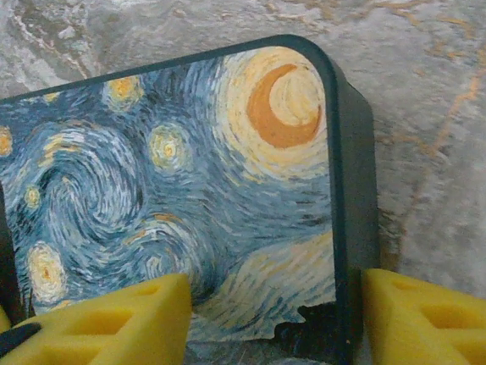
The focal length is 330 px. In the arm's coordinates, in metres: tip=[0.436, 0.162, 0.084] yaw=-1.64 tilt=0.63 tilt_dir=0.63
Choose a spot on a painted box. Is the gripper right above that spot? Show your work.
Painted box: at (218, 166)
Spot straight below the gripper: (276, 287)
Gap right in the image ≈ -0.015 m
Gap up in the image ≈ 0.035 m
Image right, in the arm's axes = (cos(yaw), sin(yaw)) = (cos(-1.64), sin(-1.64)) = (-0.069, -0.998)
Image up, in the arm's axes = (-sin(yaw), cos(yaw)) = (0.998, -0.069)
Move = gap right * image right + gap up * image up = -0.015 * (-0.069, -0.998) + 0.035 * (0.998, -0.069) = (0.036, 0.013) m
Goal = tip + move = (0.436, 0.162) + (0.036, 0.013) = (0.472, 0.175) m
Distance to move = sqrt(0.036^2 + 0.013^2) = 0.038 m
Lined up (within 0.02 m)? 0.038 >= 0.02, so no
